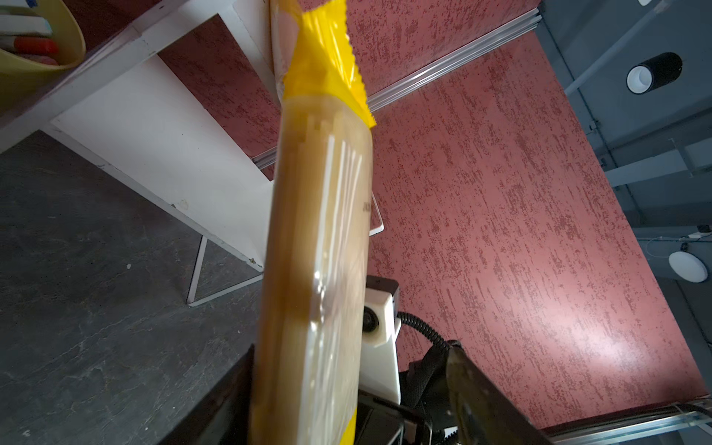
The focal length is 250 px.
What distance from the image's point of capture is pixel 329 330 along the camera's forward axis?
0.224 ft

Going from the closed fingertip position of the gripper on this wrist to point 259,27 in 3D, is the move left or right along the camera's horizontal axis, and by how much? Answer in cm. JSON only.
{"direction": "left", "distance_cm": 7.5}

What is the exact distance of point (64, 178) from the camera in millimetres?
329

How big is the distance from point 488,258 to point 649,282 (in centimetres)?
38.5

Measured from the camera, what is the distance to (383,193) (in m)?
0.802

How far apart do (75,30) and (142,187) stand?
0.159 metres

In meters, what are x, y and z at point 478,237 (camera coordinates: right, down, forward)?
(0.369, 0.046, 0.738)

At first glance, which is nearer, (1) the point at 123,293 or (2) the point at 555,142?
(1) the point at 123,293

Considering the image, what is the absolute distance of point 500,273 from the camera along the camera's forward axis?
0.723 metres

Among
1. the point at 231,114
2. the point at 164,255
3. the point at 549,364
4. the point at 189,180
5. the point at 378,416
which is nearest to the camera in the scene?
the point at 378,416

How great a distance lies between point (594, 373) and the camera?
66.6 cm

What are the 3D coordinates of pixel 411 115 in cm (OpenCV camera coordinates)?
(18.6, -31.3, 79.2)

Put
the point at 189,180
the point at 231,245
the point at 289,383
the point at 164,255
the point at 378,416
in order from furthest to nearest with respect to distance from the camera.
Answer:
the point at 164,255, the point at 231,245, the point at 189,180, the point at 378,416, the point at 289,383

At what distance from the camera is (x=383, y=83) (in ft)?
2.479

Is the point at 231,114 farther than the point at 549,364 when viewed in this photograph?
No

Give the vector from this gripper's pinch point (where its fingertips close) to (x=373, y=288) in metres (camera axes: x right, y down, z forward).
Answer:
(0.017, -0.003, 0.096)

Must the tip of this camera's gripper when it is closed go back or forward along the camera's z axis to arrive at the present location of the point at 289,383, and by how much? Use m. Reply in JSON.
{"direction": "back", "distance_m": 0.032}

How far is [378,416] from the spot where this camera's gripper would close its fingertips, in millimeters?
101

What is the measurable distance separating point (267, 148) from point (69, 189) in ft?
1.849

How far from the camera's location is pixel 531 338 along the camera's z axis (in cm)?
69.9

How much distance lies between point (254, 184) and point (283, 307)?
433mm

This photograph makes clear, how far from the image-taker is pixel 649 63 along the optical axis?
147.7cm

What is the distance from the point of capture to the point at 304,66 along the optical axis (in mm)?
67

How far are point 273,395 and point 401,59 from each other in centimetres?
78.0

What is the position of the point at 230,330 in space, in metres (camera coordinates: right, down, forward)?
(-0.244, 0.204, 0.500)

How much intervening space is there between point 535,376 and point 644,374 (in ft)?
0.827

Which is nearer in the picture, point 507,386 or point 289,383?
point 289,383
